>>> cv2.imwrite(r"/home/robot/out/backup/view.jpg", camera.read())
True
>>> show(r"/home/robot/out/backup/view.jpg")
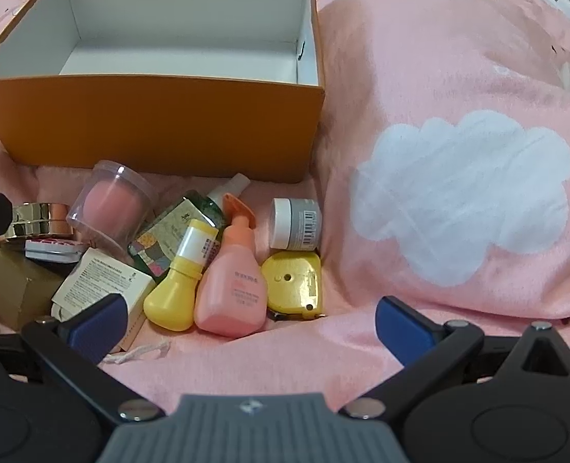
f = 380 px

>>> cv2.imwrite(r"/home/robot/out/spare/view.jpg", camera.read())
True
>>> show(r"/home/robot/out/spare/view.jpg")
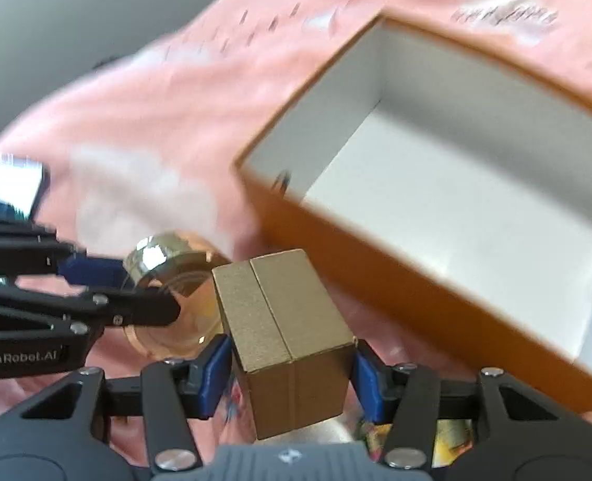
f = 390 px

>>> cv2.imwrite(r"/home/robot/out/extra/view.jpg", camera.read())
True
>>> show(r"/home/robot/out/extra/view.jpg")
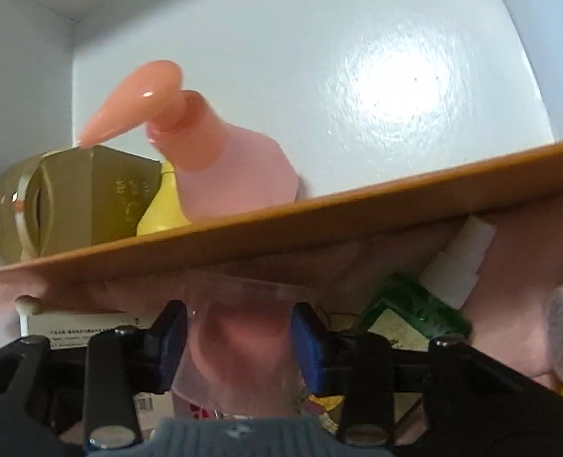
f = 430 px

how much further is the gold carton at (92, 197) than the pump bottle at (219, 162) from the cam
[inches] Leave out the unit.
1.4
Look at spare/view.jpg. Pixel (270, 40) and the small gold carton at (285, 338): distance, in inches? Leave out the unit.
18.6
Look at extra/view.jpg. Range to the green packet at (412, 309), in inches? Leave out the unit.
6.7
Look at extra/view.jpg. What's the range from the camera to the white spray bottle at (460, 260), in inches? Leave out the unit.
6.5
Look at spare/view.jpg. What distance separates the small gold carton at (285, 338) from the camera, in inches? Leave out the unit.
4.6
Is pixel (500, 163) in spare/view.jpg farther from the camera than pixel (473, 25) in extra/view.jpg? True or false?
true
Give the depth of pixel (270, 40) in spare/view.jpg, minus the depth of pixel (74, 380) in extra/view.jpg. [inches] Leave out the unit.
15.7
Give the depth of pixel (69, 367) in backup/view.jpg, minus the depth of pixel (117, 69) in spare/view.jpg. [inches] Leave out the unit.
-12.1
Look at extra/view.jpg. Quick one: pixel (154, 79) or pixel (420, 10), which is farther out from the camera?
pixel (420, 10)
